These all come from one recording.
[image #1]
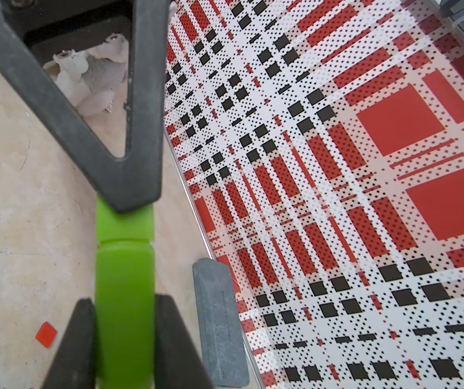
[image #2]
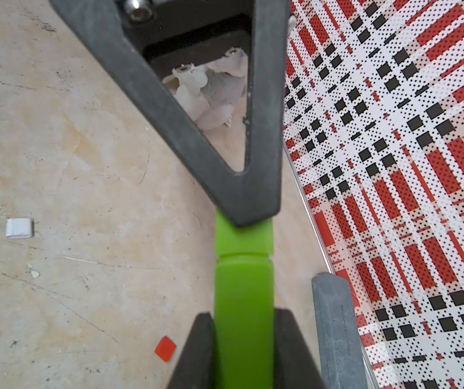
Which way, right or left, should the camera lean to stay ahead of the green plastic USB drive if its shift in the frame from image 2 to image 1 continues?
left
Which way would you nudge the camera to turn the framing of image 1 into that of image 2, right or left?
left
